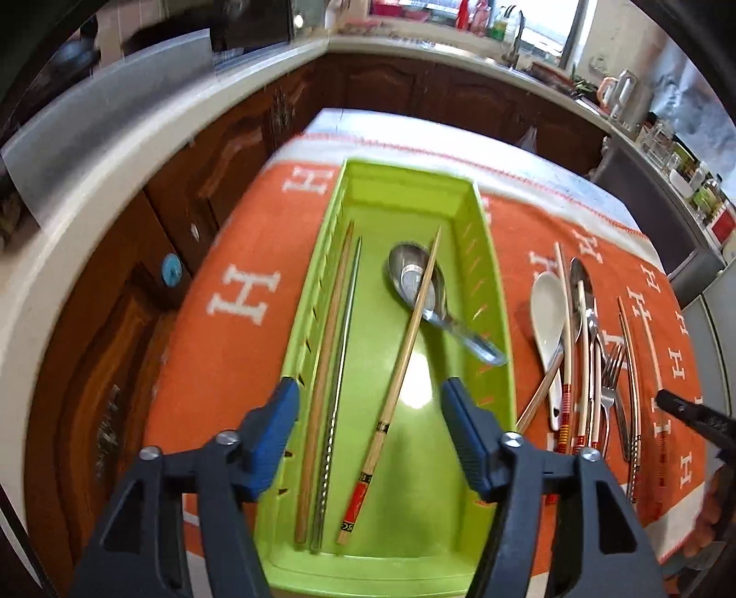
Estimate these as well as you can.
Given 50 in, is the point at 393,70 nearer the camera than that? Return a boolean.
true

How far does the camera sit from the point at 224,88? Roughly is fine.
approx. 10 in

depth of the point at 525,157
Roughly is fine.
approx. 15 in

how far away is the point at 312,229 from the camera in this shot
Roughly is fine.
approx. 9 in

distance from the point at 406,396 to the point at 224,88? Roughly is fine.
approx. 16 in

